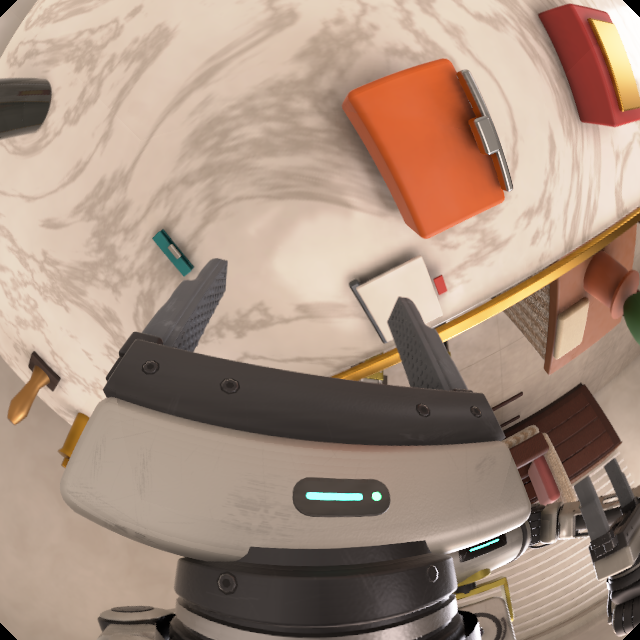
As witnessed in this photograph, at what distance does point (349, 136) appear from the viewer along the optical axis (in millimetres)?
207

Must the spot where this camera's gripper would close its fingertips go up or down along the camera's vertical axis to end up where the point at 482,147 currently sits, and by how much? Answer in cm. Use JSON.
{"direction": "up", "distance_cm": 10.3}

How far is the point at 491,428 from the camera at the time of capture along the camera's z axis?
6.4cm

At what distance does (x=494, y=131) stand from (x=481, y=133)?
1.9 centimetres

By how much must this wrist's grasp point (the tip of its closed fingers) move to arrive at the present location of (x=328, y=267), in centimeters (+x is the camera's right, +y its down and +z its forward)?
(1.4, -4.2, 13.6)

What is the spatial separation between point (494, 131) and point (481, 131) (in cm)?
1.9

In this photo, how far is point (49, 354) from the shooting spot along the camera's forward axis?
36.4 cm

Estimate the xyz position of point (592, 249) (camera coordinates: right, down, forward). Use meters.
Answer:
(0.429, -0.111, 0.248)

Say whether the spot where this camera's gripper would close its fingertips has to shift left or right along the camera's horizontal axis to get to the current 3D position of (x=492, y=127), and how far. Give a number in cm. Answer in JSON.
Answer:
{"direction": "right", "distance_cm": 12.1}

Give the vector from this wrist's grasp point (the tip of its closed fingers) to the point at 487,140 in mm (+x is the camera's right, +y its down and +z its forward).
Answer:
(117, -105, -27)

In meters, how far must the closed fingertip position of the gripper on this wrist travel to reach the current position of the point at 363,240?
0.146

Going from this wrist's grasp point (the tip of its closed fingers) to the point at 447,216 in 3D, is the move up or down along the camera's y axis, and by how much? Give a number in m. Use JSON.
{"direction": "up", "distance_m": 0.066}

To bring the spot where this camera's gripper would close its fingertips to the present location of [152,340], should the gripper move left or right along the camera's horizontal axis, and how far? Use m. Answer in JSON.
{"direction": "left", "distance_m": 0.049}

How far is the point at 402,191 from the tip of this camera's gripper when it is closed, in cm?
10.5

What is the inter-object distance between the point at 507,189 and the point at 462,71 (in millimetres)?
96

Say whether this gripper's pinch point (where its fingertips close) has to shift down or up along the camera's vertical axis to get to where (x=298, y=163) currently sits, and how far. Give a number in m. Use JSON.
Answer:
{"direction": "up", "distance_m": 0.133}

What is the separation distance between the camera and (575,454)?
1564mm

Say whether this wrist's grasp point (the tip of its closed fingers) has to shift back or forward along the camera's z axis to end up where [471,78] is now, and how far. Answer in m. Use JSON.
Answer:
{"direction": "back", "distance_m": 0.047}

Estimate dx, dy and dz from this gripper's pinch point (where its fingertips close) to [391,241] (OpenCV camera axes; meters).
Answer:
(0.081, -0.069, 0.119)

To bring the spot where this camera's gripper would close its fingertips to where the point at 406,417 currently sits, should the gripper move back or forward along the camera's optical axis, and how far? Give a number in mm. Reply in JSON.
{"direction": "back", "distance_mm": 89}
